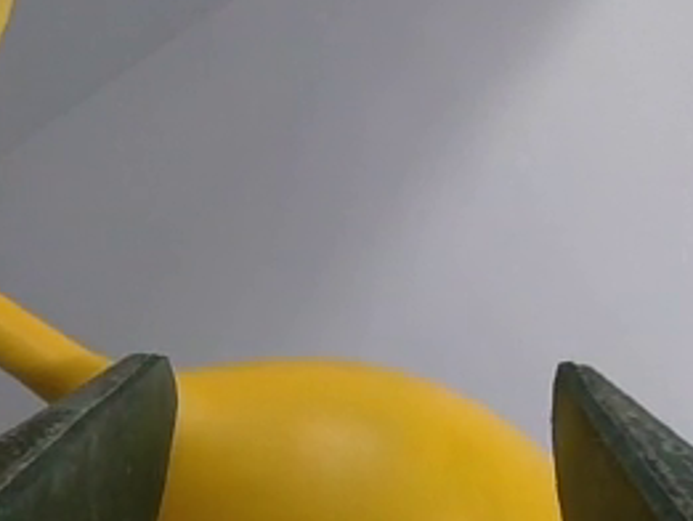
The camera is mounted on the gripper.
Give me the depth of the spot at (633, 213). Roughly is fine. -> 87 centimeters.
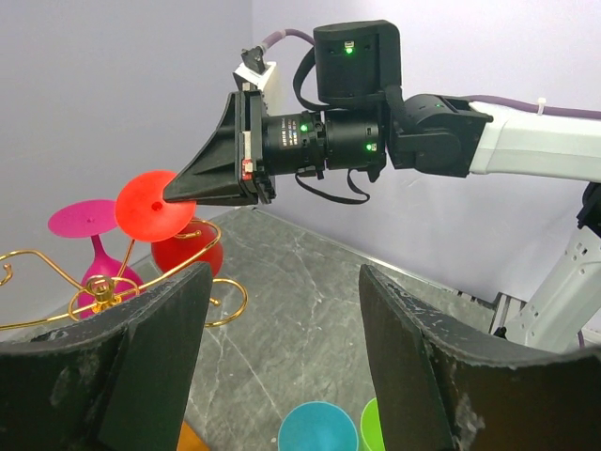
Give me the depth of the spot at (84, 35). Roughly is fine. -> 58 centimeters.
